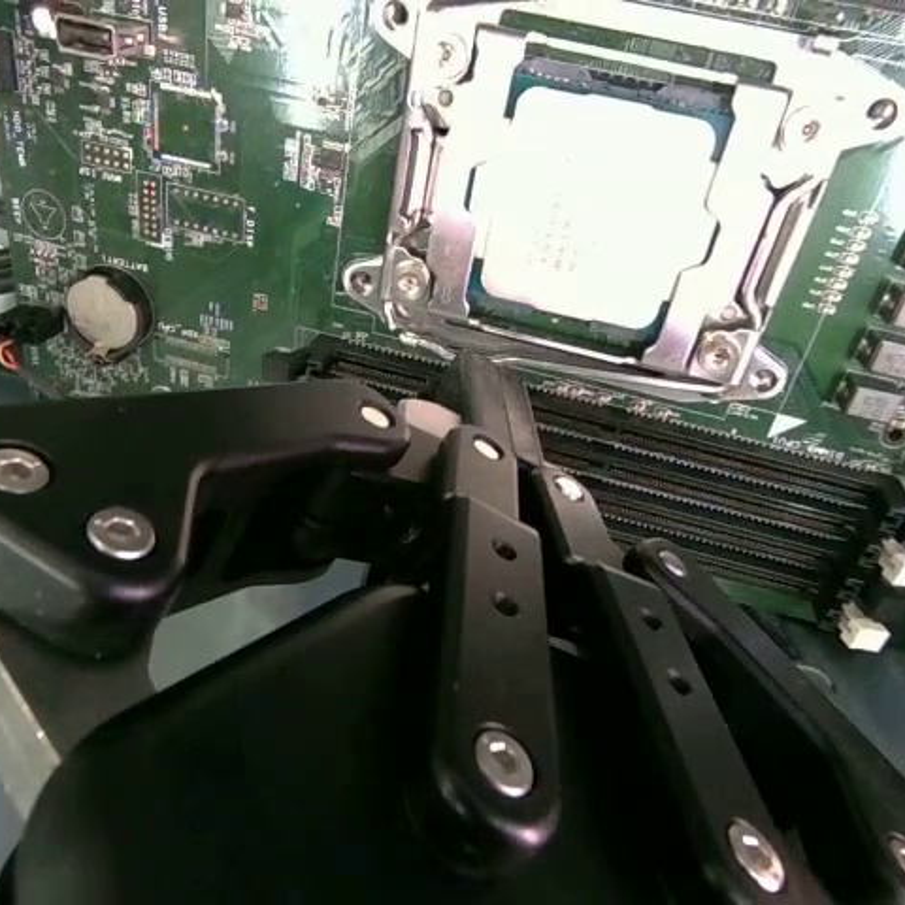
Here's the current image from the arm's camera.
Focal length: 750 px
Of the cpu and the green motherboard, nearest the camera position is the cpu.
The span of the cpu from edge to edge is 4.8 cm.
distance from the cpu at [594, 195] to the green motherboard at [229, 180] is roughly 8.3 cm
